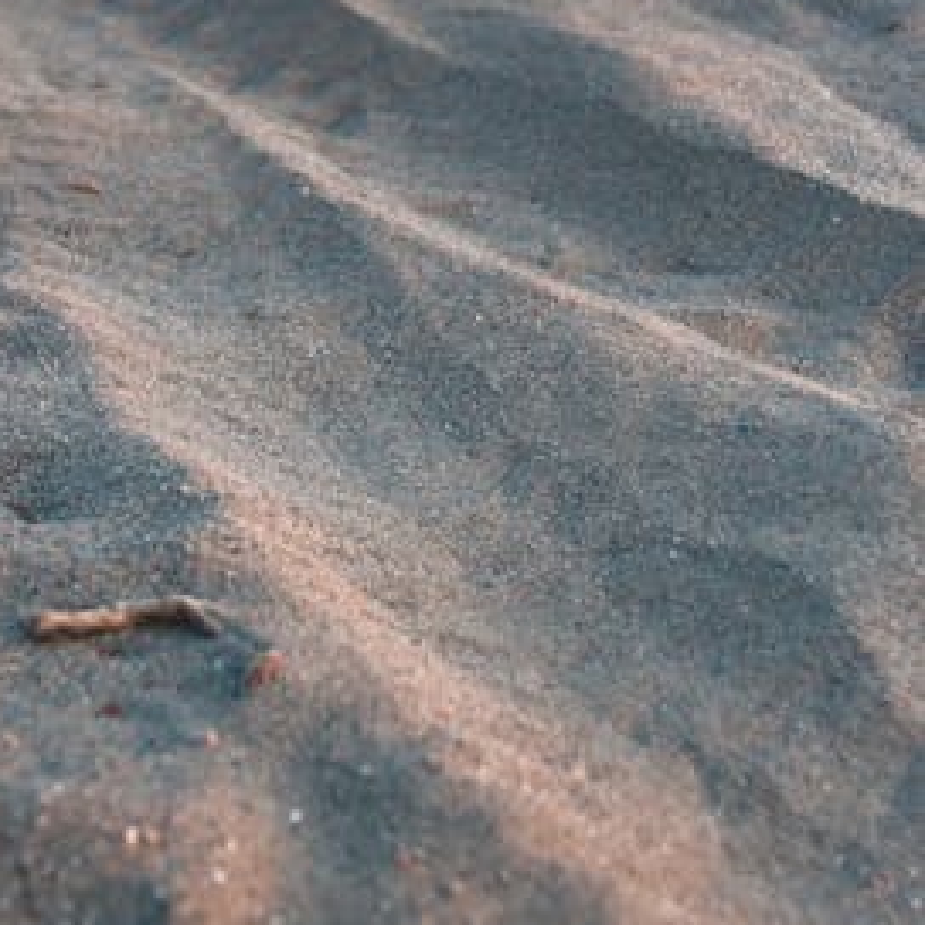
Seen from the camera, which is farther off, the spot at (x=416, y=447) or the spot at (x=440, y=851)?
The spot at (x=416, y=447).
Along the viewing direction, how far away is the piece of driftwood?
101.7 centimetres.
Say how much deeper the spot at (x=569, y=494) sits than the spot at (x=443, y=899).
23.2 centimetres.
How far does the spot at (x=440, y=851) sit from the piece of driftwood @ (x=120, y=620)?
16.0 centimetres.
